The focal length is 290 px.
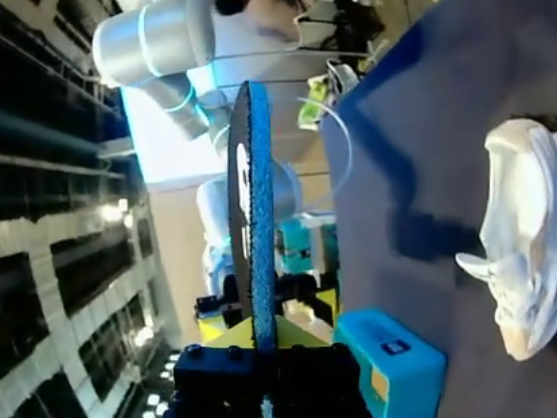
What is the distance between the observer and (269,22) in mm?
1664

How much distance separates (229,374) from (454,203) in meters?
0.488

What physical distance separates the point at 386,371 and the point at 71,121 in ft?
19.075

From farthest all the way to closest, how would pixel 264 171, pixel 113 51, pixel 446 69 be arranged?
pixel 446 69, pixel 113 51, pixel 264 171

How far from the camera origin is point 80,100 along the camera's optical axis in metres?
4.308

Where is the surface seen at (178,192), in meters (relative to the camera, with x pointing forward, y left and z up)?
(2.311, 0.849, 0.137)

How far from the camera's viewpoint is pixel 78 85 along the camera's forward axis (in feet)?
13.927

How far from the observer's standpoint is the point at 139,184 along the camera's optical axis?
5.831 meters

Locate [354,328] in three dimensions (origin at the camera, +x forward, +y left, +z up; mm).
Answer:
(670, -198, -308)

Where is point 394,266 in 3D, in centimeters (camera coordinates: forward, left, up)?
(66.4, -29.3, -14.5)

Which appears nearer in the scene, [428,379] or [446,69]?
[446,69]

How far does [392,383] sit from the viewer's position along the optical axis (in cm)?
41.8

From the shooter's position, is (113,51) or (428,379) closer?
(113,51)

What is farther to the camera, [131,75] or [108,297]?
[108,297]

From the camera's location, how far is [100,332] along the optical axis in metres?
4.262

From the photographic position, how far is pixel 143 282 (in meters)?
5.865

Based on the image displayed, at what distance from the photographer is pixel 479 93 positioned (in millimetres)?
321

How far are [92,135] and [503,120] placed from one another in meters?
6.191

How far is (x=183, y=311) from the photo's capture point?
2.511 meters

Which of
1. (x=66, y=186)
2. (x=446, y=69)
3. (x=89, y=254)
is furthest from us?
(x=89, y=254)

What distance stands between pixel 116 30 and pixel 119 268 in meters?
6.182

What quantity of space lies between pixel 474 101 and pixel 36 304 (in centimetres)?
489.8

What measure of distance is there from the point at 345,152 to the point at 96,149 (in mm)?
5667
